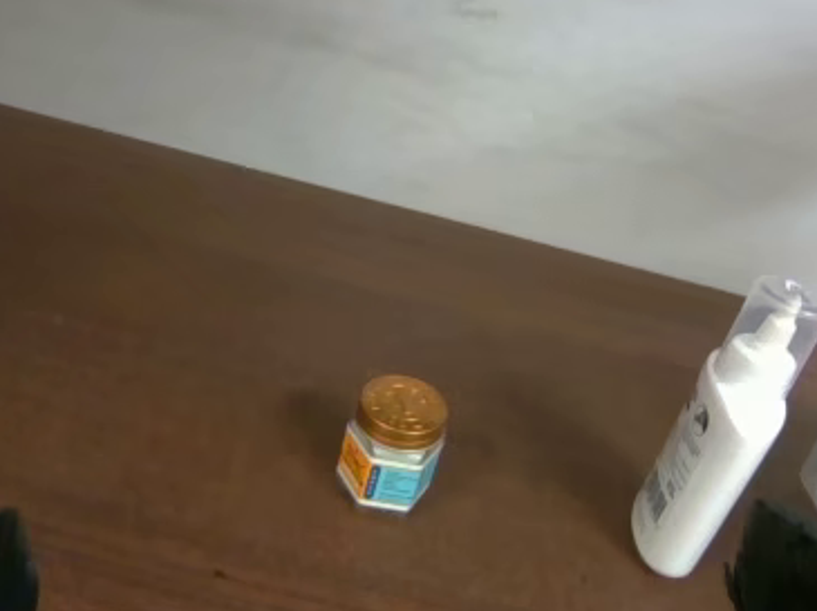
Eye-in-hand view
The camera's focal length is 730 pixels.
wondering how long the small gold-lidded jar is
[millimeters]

60

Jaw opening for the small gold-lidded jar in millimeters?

40

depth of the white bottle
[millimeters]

281

